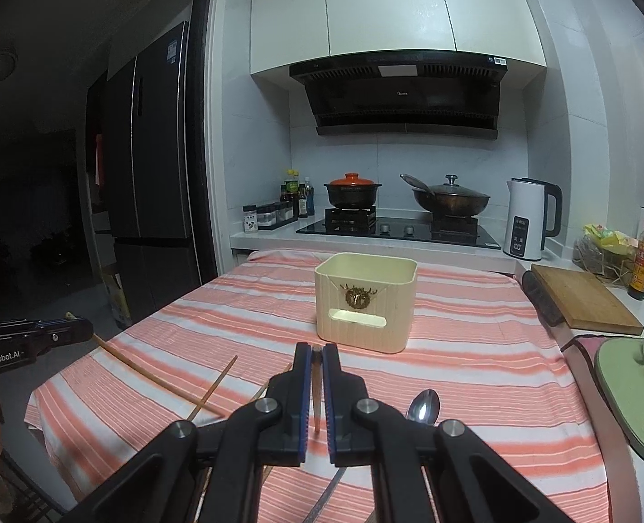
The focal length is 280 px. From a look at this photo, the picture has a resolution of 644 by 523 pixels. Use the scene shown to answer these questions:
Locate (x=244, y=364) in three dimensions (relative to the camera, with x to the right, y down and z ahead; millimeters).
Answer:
(-124, 164, 412)

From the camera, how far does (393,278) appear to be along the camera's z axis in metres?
0.52

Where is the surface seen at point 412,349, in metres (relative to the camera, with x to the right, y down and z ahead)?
(0.153, 0.146, 0.435)

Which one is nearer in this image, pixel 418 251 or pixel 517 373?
pixel 517 373

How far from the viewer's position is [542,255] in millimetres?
724

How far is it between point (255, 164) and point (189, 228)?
1.338ft

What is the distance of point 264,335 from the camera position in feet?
1.62

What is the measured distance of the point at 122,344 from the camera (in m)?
0.44

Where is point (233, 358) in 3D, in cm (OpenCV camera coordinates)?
(-14.6, 15.9, 42.3)

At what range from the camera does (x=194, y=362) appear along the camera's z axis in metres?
0.41

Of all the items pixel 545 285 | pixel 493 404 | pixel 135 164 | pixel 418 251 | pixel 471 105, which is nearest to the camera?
pixel 493 404

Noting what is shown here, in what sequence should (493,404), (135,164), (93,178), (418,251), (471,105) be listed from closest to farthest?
(493,404) → (418,251) → (471,105) → (135,164) → (93,178)

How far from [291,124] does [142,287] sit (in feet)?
4.13

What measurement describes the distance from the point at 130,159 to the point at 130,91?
0.40 m

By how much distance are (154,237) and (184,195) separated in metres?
0.35

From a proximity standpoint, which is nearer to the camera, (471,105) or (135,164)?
(471,105)

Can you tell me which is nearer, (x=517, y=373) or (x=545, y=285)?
(x=517, y=373)

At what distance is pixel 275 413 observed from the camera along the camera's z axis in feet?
0.23

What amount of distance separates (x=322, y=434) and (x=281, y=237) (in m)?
0.80

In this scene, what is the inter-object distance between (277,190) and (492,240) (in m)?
1.02

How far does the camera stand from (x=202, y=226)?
101.9 centimetres

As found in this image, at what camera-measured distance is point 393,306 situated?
1.332 ft

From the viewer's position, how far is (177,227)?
1101 millimetres
